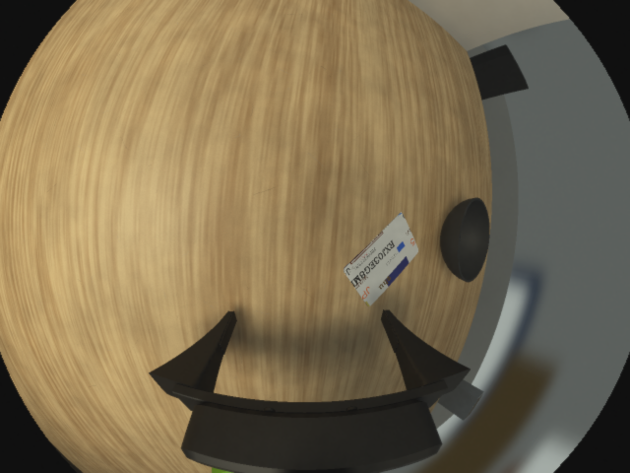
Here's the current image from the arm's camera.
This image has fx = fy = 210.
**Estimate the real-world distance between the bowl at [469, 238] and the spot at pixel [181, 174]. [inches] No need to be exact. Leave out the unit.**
13

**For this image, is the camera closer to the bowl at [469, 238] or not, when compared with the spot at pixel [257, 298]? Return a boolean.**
false

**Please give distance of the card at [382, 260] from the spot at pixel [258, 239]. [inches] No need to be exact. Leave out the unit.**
5

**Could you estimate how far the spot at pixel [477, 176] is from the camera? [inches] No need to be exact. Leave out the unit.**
11

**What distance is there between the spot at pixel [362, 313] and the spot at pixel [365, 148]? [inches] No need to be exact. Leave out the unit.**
6

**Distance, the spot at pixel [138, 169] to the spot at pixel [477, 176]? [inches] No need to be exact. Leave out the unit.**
17

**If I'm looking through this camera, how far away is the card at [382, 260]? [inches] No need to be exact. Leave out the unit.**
8

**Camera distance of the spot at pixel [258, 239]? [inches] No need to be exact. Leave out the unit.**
6

